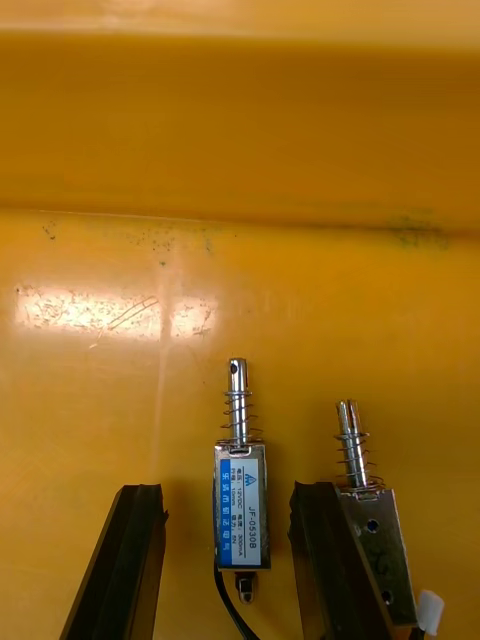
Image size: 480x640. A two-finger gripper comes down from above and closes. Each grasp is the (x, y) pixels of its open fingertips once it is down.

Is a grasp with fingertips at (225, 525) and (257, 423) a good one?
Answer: No

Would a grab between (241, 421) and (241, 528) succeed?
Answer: No

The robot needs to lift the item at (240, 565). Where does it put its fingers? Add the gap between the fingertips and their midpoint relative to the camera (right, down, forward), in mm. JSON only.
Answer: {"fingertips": [[174, 459], [305, 459]], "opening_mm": 37, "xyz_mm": [3, 43, 113]}

